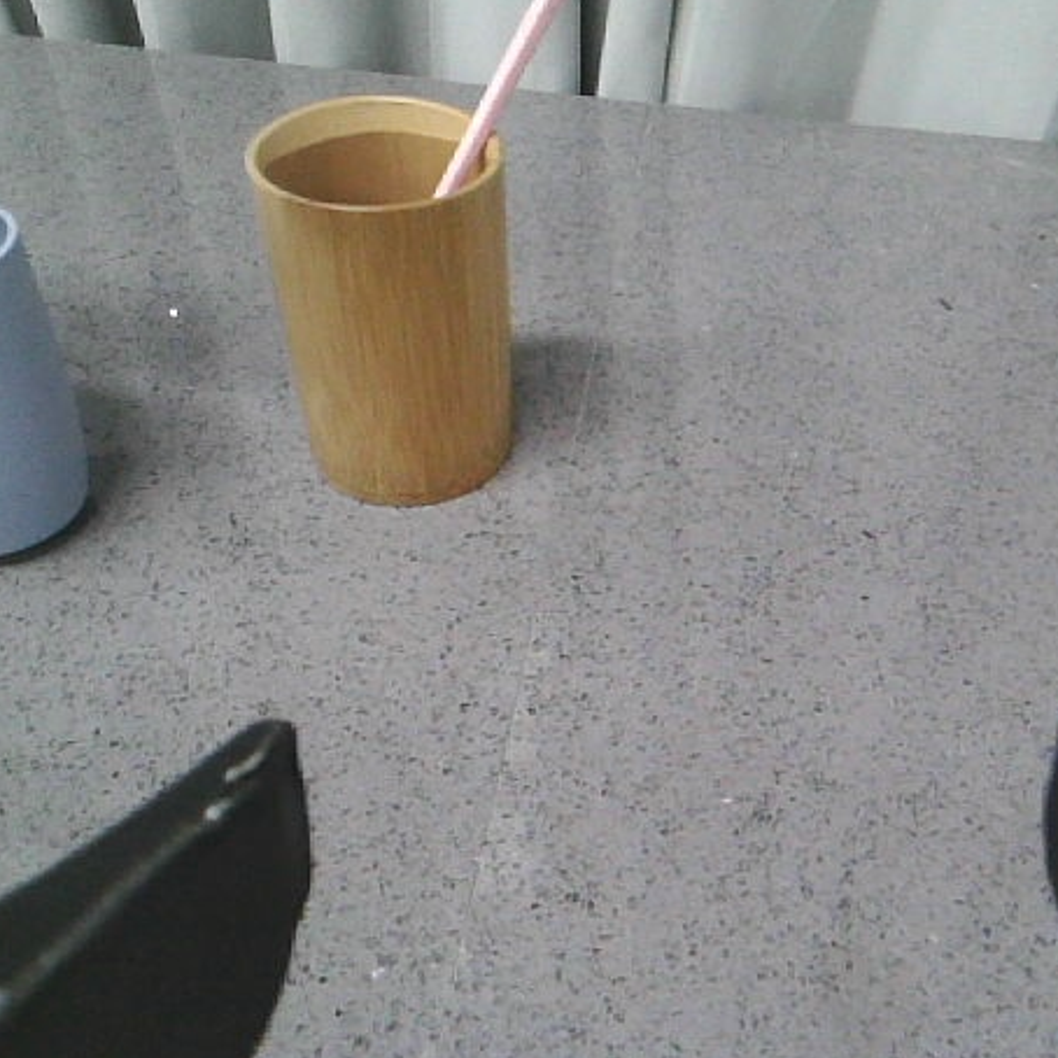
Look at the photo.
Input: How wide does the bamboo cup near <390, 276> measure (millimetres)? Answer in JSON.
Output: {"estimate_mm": 77}
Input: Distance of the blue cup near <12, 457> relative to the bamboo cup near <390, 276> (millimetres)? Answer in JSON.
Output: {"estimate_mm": 136}
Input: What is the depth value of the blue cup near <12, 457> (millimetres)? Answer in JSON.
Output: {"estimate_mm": 373}
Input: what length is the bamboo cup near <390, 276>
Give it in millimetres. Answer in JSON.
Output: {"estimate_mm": 148}
